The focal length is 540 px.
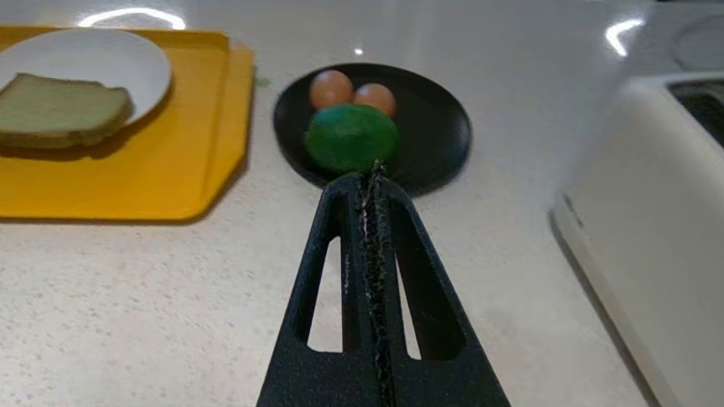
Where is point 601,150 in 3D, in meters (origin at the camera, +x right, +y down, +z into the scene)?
(0.183, -0.041, 0.433)

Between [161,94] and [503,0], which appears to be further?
[503,0]

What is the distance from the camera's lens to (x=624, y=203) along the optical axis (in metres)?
0.413

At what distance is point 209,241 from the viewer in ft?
1.515

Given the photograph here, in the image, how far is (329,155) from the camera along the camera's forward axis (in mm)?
492

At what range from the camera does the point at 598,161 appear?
1.428 feet

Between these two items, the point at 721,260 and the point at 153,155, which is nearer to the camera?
the point at 721,260

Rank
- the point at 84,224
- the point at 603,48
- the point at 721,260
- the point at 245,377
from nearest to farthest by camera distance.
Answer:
the point at 721,260
the point at 245,377
the point at 84,224
the point at 603,48

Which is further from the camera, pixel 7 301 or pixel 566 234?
pixel 566 234

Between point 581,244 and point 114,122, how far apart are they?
439 millimetres

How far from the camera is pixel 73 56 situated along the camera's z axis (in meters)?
0.595

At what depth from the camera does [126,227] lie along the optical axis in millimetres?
460

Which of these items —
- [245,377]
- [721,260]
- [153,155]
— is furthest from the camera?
[153,155]

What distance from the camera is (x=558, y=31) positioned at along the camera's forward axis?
0.768 meters

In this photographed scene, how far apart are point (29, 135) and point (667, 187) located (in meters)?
0.523

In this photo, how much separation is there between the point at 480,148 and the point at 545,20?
12.34 inches

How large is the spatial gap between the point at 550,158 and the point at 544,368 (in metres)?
0.247

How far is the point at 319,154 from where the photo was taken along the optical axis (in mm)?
495

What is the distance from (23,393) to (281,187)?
274 mm

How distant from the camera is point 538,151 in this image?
59.0 cm

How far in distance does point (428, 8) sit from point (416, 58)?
127 millimetres

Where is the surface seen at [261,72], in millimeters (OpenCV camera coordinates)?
(-121, -155, 633)

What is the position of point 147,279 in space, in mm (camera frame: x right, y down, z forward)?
(-179, 63, 428)
